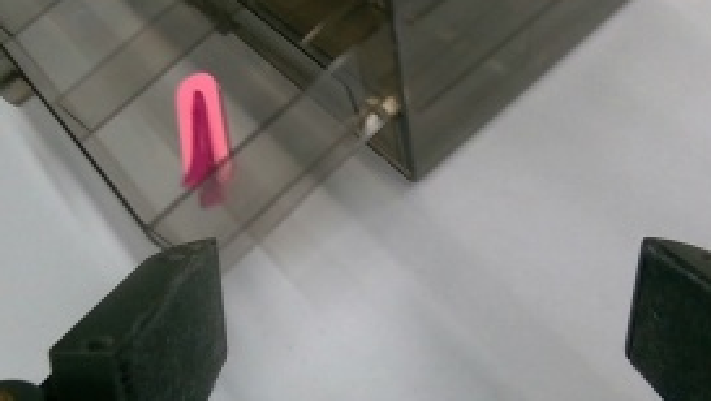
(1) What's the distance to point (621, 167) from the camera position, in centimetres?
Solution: 19.1
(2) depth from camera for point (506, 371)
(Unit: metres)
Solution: 0.164
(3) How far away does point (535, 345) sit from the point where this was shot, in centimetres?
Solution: 16.7
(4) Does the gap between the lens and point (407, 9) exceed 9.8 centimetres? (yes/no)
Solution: Yes.
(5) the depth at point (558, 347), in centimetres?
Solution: 16.5
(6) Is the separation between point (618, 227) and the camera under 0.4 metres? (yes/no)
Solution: Yes.
